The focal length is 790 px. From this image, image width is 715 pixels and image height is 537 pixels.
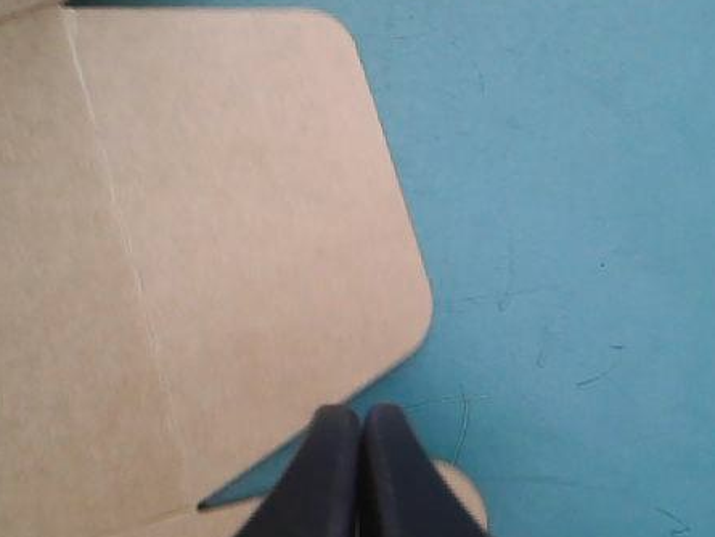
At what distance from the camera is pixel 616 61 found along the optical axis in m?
0.295

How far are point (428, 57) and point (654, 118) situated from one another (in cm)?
8.6

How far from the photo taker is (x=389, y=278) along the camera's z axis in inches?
11.12

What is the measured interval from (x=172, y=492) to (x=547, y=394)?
0.133m

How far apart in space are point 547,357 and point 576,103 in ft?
0.308

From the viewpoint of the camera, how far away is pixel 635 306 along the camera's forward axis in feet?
0.934

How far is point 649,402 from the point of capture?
0.922ft

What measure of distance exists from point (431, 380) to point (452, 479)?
0.113 feet

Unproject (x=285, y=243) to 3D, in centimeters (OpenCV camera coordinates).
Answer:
(-2.6, -0.9, 28.2)

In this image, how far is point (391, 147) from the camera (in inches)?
11.52

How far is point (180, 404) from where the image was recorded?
0.272 m

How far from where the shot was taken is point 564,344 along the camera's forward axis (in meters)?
0.284

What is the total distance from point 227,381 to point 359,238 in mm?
68

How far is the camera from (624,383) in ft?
0.925

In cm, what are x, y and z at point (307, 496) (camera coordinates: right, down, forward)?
(-0.6, 2.6, 9.1)

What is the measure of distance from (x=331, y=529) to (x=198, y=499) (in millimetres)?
196

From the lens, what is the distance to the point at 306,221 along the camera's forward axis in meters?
0.284

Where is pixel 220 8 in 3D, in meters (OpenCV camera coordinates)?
(-0.051, -0.097, 0.295)
